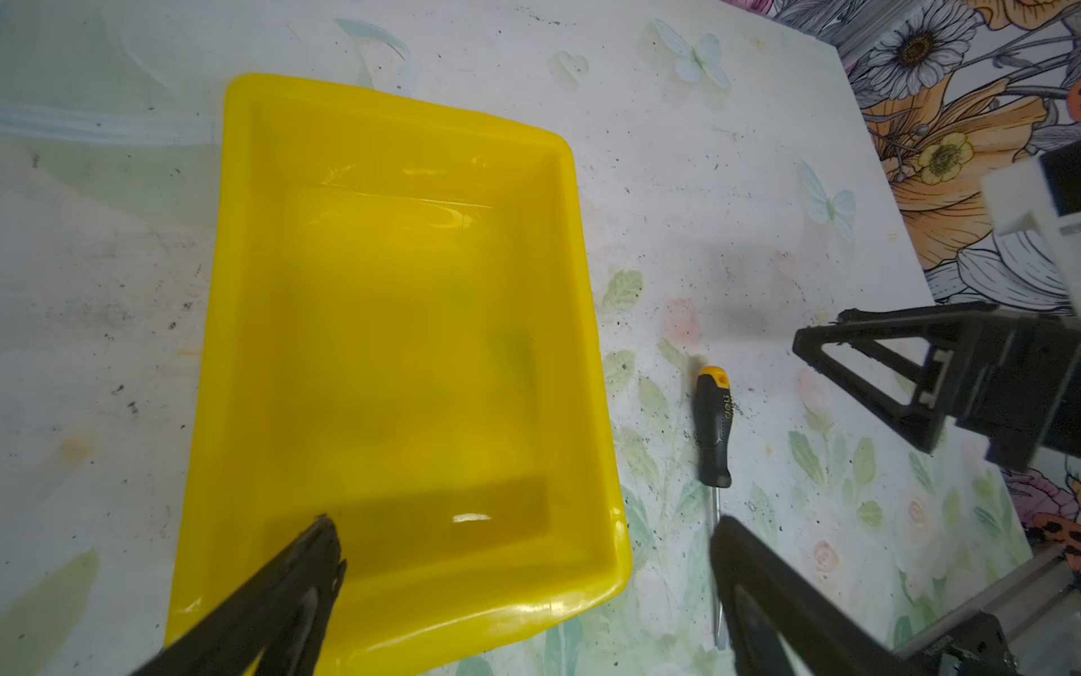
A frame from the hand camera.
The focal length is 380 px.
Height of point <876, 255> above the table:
0.000 m.
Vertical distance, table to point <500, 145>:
0.067 m.
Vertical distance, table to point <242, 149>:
0.074 m.
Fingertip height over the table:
0.151 m.
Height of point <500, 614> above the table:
0.075 m.
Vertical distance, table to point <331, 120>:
0.059 m.
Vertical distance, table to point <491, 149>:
0.063 m.
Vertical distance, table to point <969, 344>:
0.165 m.
